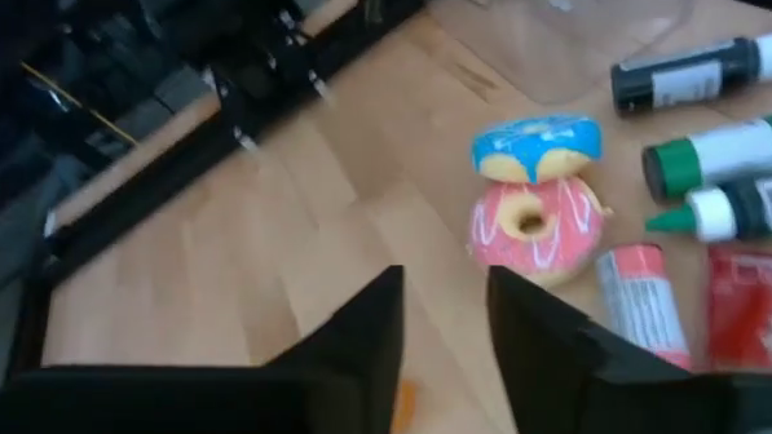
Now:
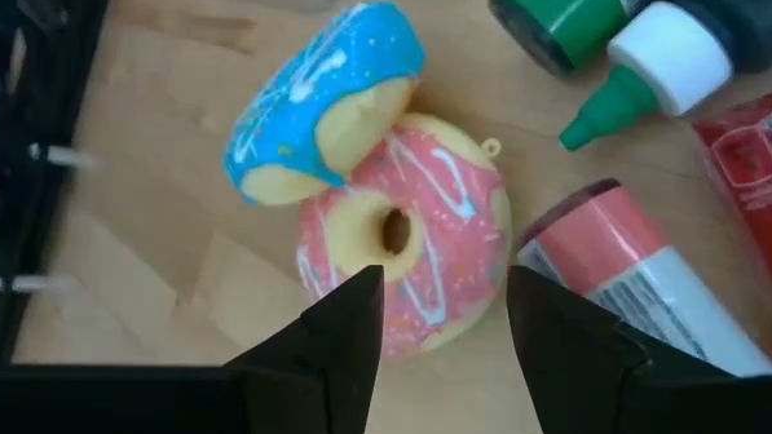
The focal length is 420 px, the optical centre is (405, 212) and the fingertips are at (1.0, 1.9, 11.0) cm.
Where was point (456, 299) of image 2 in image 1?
[556, 263]
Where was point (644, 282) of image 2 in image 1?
[653, 285]
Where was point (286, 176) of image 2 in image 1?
[514, 166]
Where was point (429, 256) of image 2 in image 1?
[554, 237]
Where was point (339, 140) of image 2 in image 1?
[549, 164]
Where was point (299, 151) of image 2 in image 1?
[530, 158]
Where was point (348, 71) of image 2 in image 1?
[572, 140]
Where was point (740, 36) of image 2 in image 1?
[744, 222]
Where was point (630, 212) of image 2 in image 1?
[660, 261]
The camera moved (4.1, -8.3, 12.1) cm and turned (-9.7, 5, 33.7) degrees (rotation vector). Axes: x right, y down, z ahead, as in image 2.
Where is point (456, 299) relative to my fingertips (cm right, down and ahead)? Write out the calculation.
In image 1: (556, 263)
Lens distortion: small
With the camera's turn undone = (556, 263) rotated by (9.7, -5, -33.7) degrees = (502, 115)
Parallax in y = 115 - 299 = -184 px
Pixels from centre = 115 - 212 = -97 px
Depth = (focal length · move down - pixels from centre · move ahead) / parallax = (420 · (-8.3) - (-97) · 12.1) / (-184) = (-3486 - (-1173.7)) / (-184) = -2312.3 / (-184) = 12.6 cm
Right of the camera = (x - centre x) · depth / focal length = (456 - 405) · 12.6 / 420 = 1.5 cm
Down from the camera = (y - centre y) · depth / focal length = (299 - 212) · 12.6 / 420 = 2.6 cm
Offset = (right, down, depth) - fingertips = (1.5, 2.6, 12.6) - (1.0, 1.9, 11.0) = (0.5, 0.7, 1.6) cm
If I closed now, would that point be between the fingertips? maybe
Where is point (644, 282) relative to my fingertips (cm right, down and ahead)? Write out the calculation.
In image 1: (653, 285)
Lens distortion: small
With the camera's turn undone = (653, 285) rotated by (9.7, -5, -33.7) degrees = (589, 81)
Parallax in y = 81 - 282 = -201 px
Pixels from centre = 81 - 212 = -131 px
Depth = (focal length · move down - pixels from centre · move ahead) / parallax = (420 · (-8.3) - (-131) · 12.1) / (-201) = (-3486 - (-1585.1)) / (-201) = -1900.9 / (-201) = 9.5 cm
Right of the camera = (x - centre x) · depth / focal length = (644 - 405) · 9.5 / 420 = 5.4 cm
Down from the camera = (y - centre y) · depth / focal length = (282 - 212) · 9.5 / 420 = 1.6 cm
Offset = (right, down, depth) - fingertips = (5.4, 1.6, 9.5) - (1.0, 1.9, 11.0) = (4.4, -0.3, -1.5) cm
If I closed now, would that point be between the fingertips? maybe
